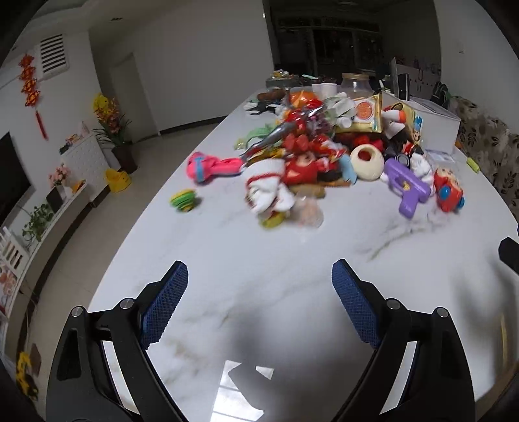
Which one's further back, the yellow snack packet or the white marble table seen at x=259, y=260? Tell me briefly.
The farther one is the yellow snack packet.
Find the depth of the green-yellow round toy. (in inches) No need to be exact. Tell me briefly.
Estimated at 12 inches.
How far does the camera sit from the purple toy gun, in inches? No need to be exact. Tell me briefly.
Roughly 9 inches.
